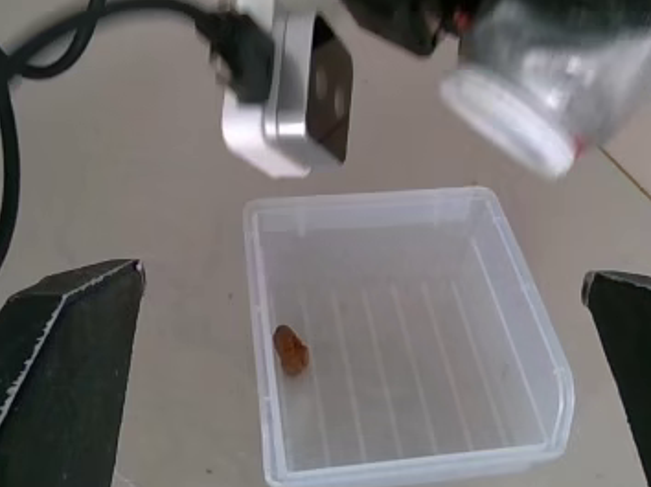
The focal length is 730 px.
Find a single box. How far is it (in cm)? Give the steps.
Pixel: (407, 337)
Endpoints: (255, 350), (550, 325)
Size in the image = √((550 - 255)² + (350 - 325)²) = 296 px
True size ≈ 10.7 cm
Distance = focal length · true size / size in the image = 730 · 10.7 / 296 = 26.4 cm
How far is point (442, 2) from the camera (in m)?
0.21
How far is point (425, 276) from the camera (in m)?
0.31
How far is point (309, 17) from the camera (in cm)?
20.8
